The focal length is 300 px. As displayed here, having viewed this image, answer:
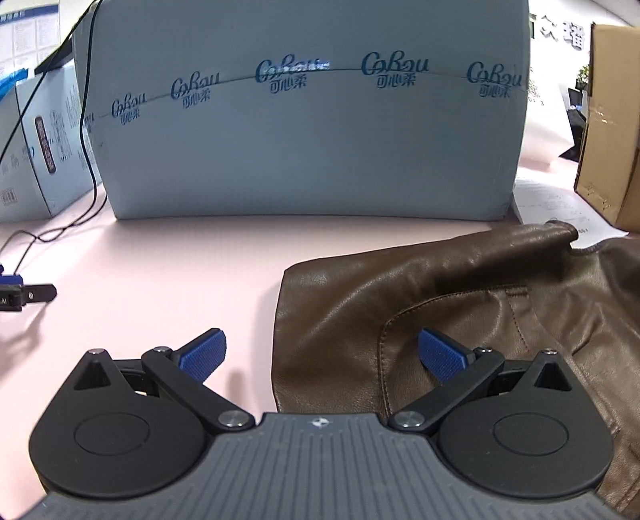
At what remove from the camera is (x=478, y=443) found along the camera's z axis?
47mm

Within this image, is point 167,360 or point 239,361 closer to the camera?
point 167,360

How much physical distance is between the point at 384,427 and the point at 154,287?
227 mm

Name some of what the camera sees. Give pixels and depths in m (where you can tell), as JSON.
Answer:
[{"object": "brown leather jacket", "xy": [459, 303], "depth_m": 0.154}, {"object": "large pale blue box", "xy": [304, 119], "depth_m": 0.242}, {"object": "cardboard box", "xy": [615, 119]}, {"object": "pink table", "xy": [168, 280], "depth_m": 0.231}]

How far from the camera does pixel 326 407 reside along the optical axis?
0.13 metres

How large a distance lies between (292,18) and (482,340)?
27.0 cm

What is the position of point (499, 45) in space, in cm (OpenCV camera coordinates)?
(15.2, -18.6, 17.3)

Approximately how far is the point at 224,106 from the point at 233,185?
8.3 centimetres

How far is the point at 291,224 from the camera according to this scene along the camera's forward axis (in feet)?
0.95

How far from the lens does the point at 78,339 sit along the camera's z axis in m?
0.17

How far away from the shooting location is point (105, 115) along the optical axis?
0.24m

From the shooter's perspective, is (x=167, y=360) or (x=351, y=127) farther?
(x=351, y=127)

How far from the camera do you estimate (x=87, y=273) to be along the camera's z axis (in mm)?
246

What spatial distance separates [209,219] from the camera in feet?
1.02

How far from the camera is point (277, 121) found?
24.5cm

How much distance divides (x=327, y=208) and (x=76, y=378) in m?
0.26

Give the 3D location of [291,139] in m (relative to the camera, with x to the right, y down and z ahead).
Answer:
(-0.028, -0.110, 0.254)

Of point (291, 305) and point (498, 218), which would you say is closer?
point (291, 305)
